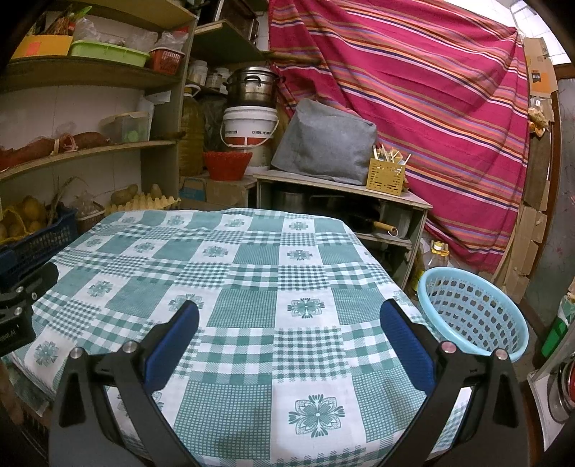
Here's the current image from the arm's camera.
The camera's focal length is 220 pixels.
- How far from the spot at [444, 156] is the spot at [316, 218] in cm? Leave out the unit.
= 99.0
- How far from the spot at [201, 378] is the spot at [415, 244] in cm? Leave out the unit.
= 96.8
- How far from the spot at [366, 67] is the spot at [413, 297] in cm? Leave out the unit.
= 135.5
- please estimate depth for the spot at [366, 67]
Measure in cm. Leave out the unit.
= 93.3
